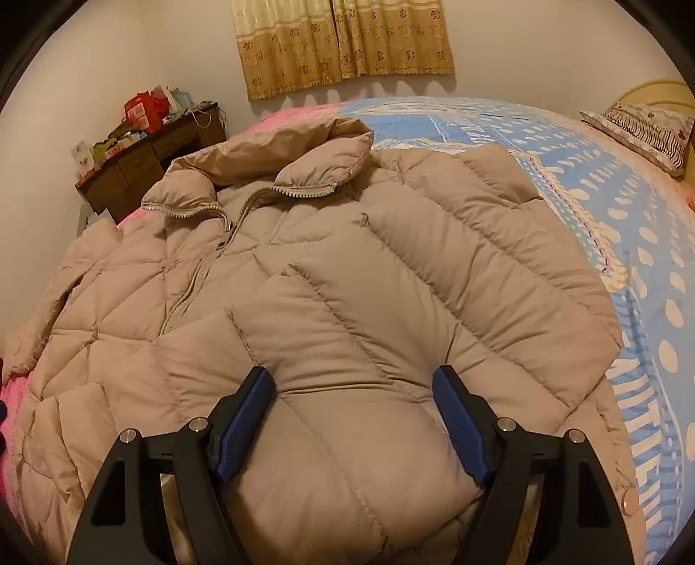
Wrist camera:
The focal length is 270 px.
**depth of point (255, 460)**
0.070 m

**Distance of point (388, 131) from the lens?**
0.417 m

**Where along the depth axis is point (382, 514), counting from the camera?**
0.062 m

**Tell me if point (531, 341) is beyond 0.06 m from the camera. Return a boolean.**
True

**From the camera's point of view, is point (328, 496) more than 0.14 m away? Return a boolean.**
False

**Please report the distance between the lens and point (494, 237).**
0.118 m

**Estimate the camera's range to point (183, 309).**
0.151 m

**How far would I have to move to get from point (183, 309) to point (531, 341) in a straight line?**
0.194 m

